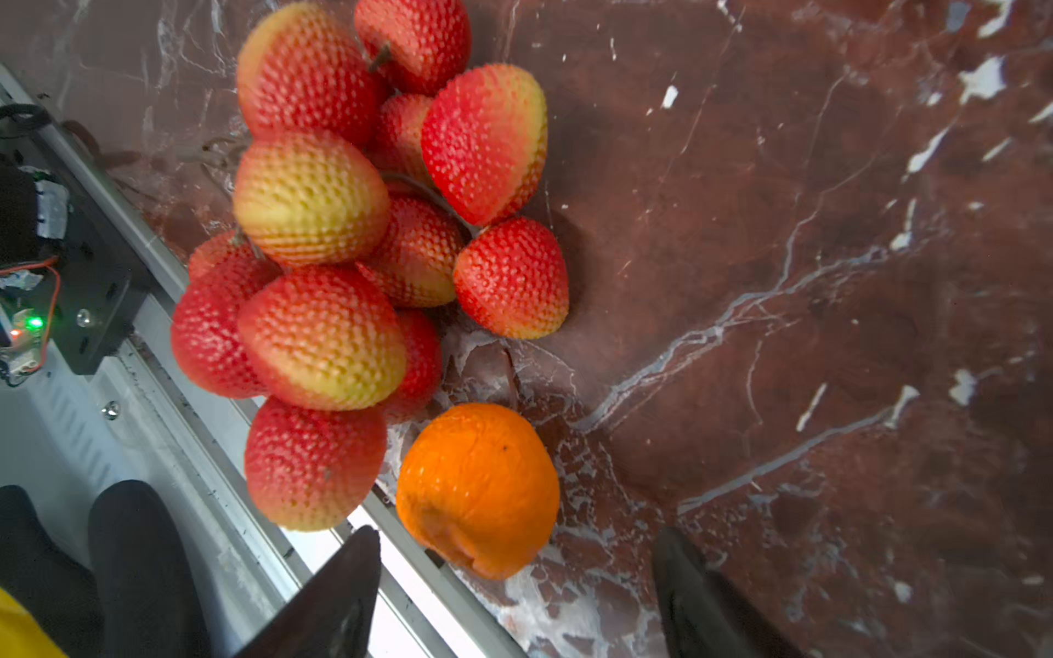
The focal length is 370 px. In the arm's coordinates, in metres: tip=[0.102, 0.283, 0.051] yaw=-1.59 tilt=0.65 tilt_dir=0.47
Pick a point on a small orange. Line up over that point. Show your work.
Small orange: at (477, 501)
Where the gripper would land: (517, 532)
Error right in the picture ≈ -0.009 m
Error up in the picture ≈ 0.008 m
Picture right, in the arm's axes = (cos(yaw), sin(yaw)) = (cos(-1.59), sin(-1.59)) = (-0.019, -1.000)
Picture up, in the arm's axes = (-sin(yaw), cos(yaw)) = (1.000, -0.019)
Move = error right × picture right + error up × picture up = -0.009 × (-0.019, -1.000) + 0.008 × (1.000, -0.019) = (0.008, 0.009) m
New position = tip + move = (0.102, 0.283) + (0.008, 0.009) = (0.110, 0.292) m
Length of the move = √(0.008² + 0.009²) = 0.012 m
Lined up before the move (within 0.02 m)? 0.012 < 0.02, so yes
